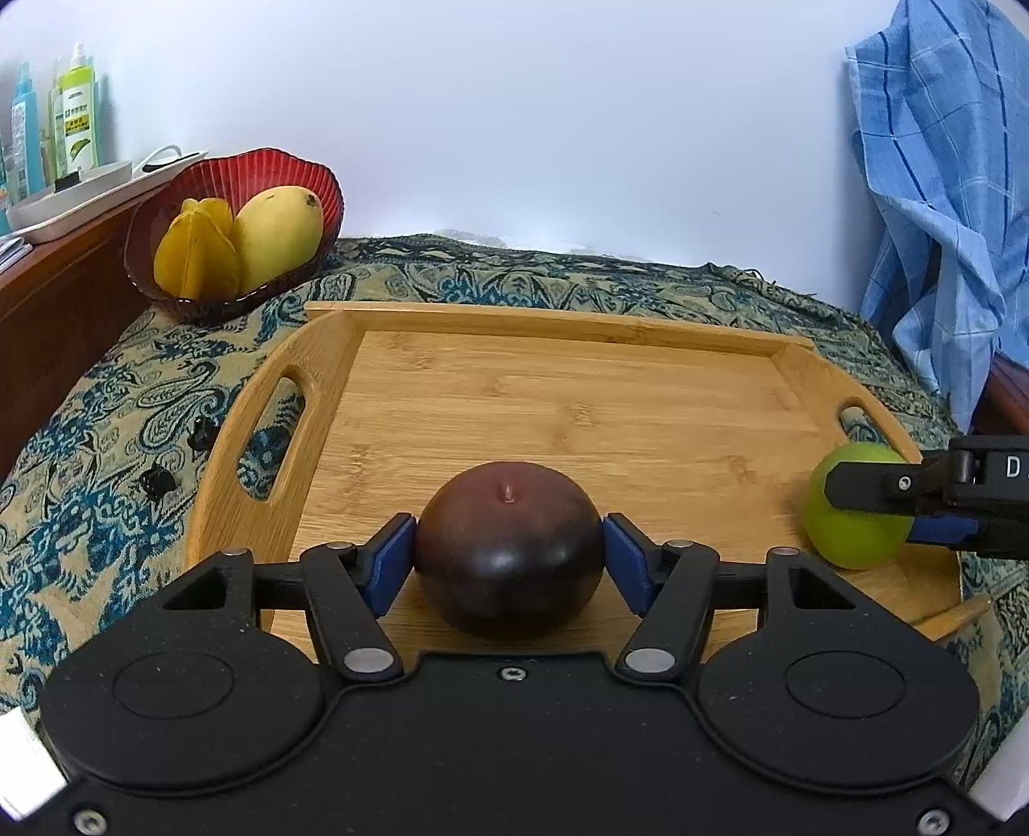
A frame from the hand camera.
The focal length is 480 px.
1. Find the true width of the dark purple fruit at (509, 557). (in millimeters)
56 millimeters.
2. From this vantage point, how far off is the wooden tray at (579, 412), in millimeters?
263 millimeters.
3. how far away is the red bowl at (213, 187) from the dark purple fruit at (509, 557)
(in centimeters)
50.6 centimeters.
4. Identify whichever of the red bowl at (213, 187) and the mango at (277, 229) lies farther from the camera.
The red bowl.
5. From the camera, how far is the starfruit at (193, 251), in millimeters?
290 millimeters.
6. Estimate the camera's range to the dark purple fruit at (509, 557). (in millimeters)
124 millimeters.
